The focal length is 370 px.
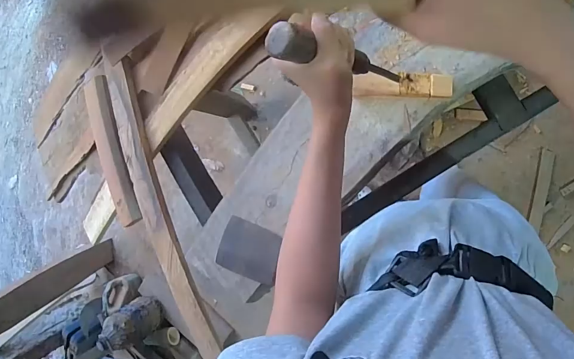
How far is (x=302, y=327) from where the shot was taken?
1.051ft

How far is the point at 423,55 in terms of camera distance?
1.581ft

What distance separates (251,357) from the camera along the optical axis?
0.951ft

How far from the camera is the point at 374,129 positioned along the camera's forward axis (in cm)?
50.7

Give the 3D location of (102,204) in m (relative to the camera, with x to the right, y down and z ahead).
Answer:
(-0.399, 0.038, 0.718)

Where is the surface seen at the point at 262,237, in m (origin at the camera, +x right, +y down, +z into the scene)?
(-0.038, 0.087, 0.556)

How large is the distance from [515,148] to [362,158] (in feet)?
2.90

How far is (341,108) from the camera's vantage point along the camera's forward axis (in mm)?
336

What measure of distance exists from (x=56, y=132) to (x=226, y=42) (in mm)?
506

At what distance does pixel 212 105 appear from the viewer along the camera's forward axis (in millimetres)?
1166

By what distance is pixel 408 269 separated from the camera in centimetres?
32.2

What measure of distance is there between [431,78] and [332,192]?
0.768 ft

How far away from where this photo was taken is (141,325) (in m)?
1.22

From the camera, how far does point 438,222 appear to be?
35.9 centimetres

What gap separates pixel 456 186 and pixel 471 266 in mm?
369

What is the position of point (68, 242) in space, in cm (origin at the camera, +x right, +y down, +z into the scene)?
(-114.4, 26.8, 163.7)
